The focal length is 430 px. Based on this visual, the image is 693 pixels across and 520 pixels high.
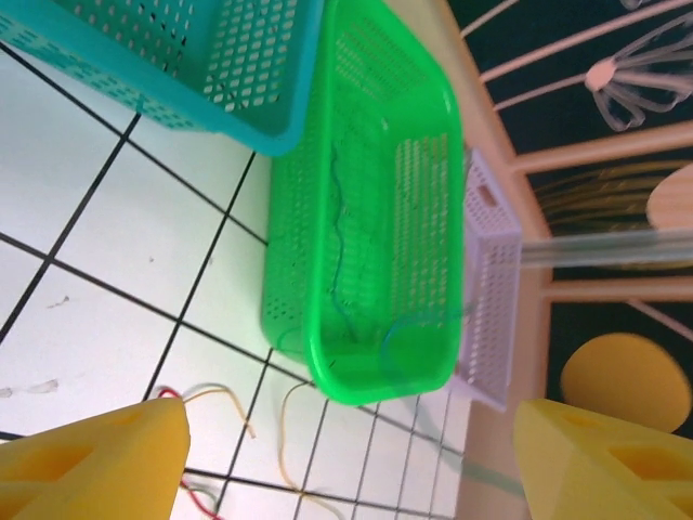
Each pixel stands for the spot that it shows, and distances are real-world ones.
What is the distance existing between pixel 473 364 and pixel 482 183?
30.3cm

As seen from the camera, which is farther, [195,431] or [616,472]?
[195,431]

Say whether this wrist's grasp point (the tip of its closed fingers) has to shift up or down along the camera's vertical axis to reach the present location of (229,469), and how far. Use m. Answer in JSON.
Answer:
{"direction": "down", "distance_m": 0.141}

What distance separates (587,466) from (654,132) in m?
0.676

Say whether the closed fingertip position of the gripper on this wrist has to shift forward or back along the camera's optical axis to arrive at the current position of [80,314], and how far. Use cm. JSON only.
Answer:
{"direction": "forward", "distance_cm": 18.3}

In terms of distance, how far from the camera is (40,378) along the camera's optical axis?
25.7 centimetres

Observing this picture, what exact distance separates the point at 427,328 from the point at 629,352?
44.4 centimetres

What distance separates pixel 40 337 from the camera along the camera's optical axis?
0.848 feet

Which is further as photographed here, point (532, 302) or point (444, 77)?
point (532, 302)

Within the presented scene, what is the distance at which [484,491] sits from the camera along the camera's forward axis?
73.3 cm

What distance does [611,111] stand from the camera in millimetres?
569

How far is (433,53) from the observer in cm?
56.1

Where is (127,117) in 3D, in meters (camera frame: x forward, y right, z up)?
(0.308, -0.157, 0.105)

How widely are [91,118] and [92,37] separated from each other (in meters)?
0.111

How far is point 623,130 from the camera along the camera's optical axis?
0.590m

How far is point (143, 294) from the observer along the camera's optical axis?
31.1 centimetres

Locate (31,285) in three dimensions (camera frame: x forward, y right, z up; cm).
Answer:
(25.7, -18.9, -1.4)

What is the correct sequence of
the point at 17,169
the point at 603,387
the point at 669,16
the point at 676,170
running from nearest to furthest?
the point at 17,169, the point at 669,16, the point at 676,170, the point at 603,387

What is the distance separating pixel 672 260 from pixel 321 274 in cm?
73.7

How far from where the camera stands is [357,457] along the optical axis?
19.64 inches

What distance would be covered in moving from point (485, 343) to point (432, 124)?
0.389 metres

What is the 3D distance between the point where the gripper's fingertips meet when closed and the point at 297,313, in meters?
0.253

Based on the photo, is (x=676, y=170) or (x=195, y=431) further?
(x=676, y=170)

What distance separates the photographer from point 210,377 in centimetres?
35.1

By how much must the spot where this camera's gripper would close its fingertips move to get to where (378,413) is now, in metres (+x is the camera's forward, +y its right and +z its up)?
(0.444, 0.041, -0.155)

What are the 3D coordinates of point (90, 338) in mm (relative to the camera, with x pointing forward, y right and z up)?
(281, -168, -50)

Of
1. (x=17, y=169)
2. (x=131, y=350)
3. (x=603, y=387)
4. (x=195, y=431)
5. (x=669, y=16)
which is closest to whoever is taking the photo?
(x=17, y=169)
